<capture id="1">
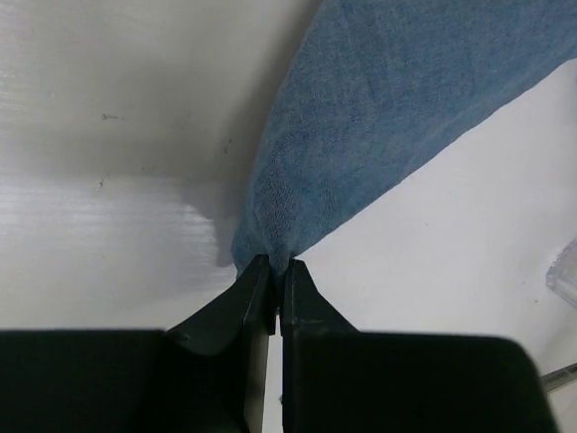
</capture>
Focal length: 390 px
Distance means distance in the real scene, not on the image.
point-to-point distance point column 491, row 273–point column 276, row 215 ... 26.7 centimetres.
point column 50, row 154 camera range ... 13.4 centimetres.
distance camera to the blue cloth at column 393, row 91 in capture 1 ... 14.3 centimetres.
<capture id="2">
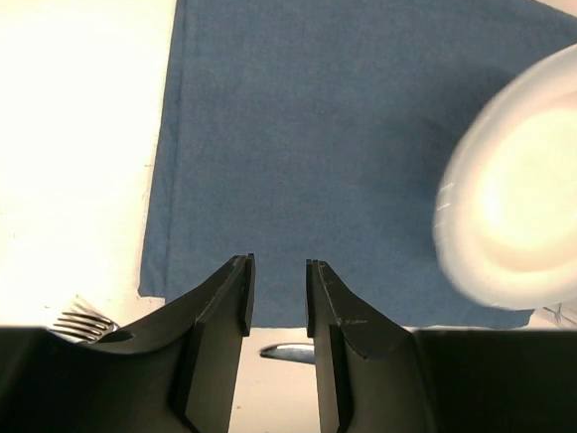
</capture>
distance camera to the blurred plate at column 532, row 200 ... 31.8 centimetres.
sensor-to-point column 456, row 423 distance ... 2.9 centimetres.
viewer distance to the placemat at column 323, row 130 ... 37.6 centimetres.
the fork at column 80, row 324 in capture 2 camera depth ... 35.6 centimetres.
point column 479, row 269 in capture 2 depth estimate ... 29.9 centimetres.
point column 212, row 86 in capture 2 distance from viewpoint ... 33.9 centimetres.
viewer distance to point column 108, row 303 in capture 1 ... 17.1 centimetres.
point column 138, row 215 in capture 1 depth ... 15.8 centimetres.
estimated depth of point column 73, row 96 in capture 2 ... 31.5 centimetres.
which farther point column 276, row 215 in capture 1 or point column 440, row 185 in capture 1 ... Point column 440, row 185 in capture 1.
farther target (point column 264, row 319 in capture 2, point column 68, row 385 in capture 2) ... Point column 264, row 319 in capture 2.
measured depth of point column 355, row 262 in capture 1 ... 23.7 centimetres.
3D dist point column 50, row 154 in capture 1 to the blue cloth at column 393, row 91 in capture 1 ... 12.3 centimetres.
